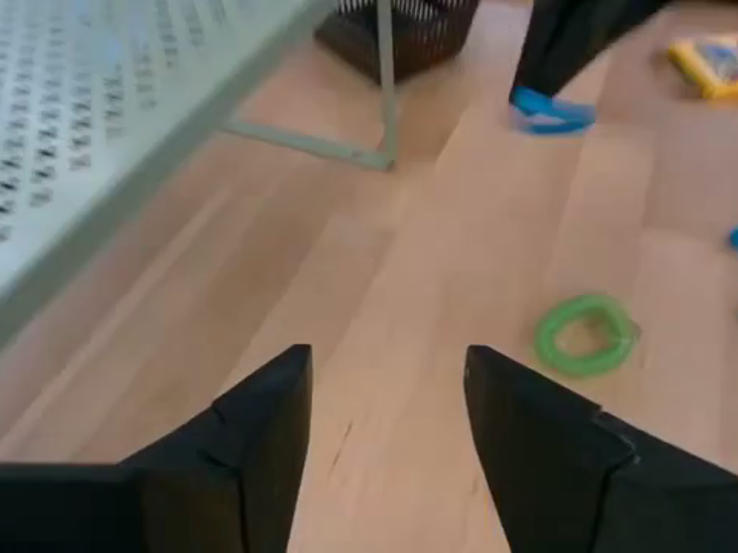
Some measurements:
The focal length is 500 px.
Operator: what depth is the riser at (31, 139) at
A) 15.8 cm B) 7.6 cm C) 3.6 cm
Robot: A
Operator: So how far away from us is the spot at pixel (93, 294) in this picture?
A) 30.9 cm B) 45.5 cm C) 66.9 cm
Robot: A
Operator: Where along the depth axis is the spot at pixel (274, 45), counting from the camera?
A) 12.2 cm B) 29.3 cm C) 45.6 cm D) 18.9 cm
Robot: D
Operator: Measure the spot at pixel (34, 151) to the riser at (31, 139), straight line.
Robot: 0.8 cm
